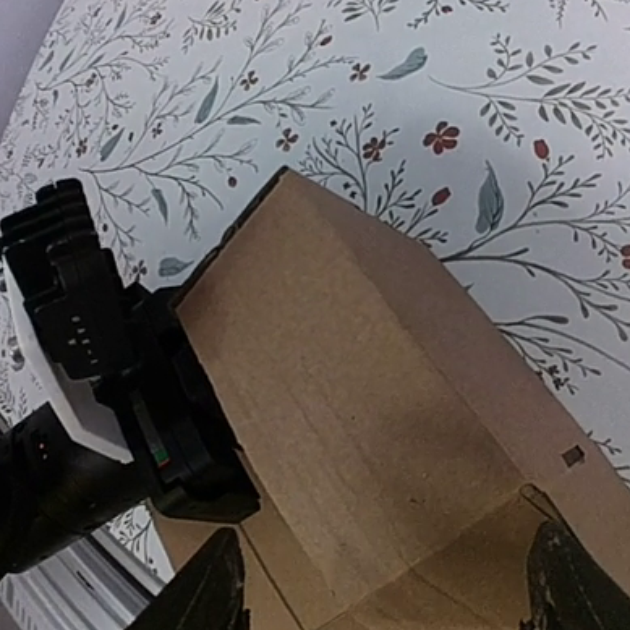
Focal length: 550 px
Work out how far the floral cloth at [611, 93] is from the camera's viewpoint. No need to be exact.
0.22 metres
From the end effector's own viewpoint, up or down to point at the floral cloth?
Up
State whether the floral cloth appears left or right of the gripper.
Right
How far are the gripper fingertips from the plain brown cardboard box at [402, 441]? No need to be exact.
0.03 metres
